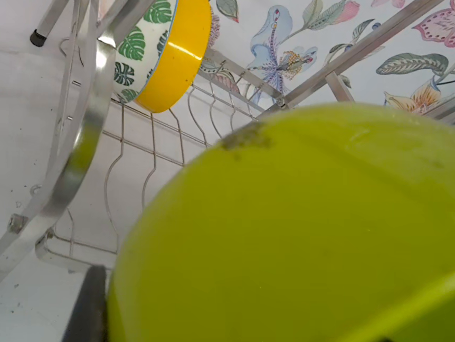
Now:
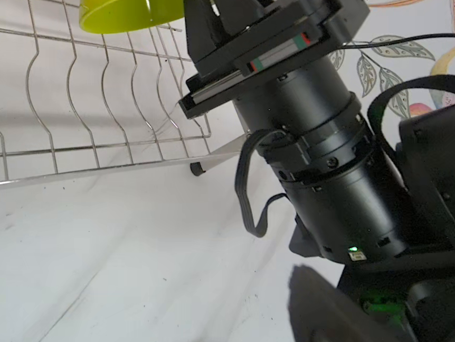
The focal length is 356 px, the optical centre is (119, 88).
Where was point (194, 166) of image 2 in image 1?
hidden
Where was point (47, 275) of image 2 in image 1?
out of view
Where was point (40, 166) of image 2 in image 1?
hidden
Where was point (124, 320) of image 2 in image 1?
out of view
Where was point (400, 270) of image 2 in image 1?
out of view
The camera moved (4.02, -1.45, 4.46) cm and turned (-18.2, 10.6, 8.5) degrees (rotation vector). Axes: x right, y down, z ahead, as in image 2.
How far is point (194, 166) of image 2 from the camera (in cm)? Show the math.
Same point in image 1: hidden, so can't triangulate
Depth ≈ 39.1 cm
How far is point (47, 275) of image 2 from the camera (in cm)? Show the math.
Same point in image 1: out of view, so can't triangulate
Depth ≈ 25.0 cm
